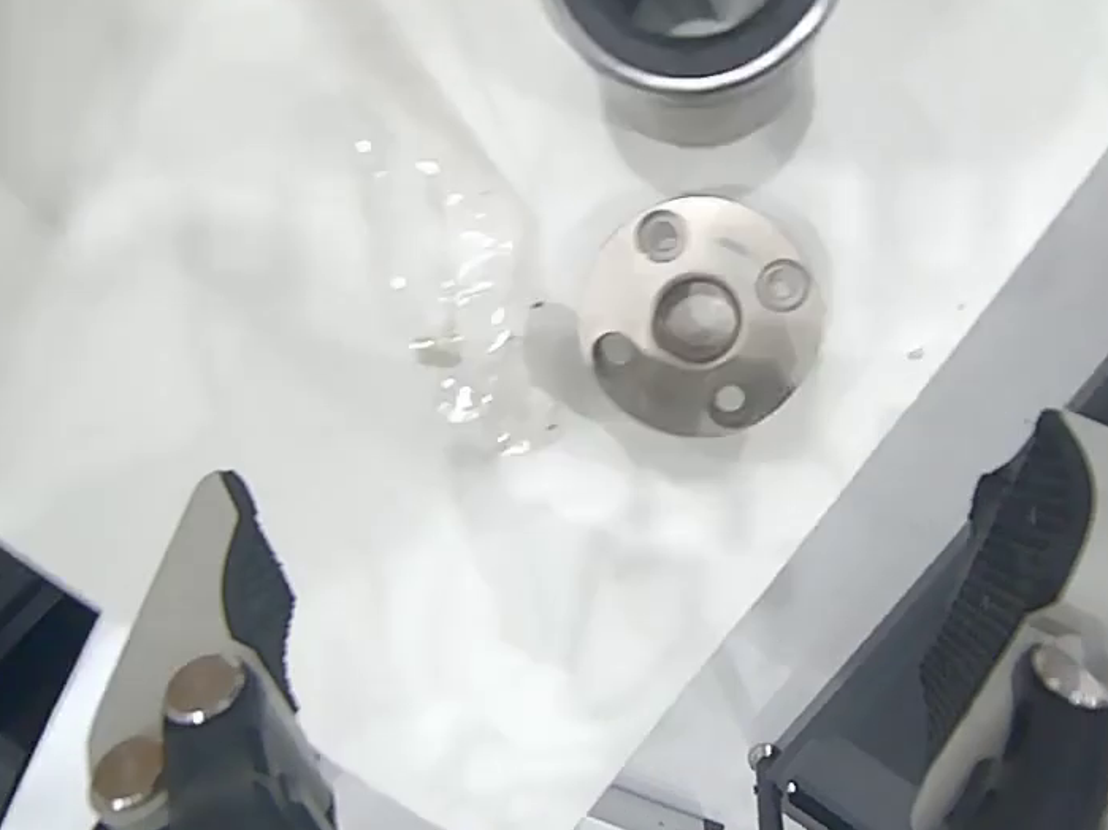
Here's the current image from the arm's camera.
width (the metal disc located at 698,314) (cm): 6
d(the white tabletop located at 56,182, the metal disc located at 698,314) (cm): 19
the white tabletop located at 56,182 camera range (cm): 21
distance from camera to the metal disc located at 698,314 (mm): 176
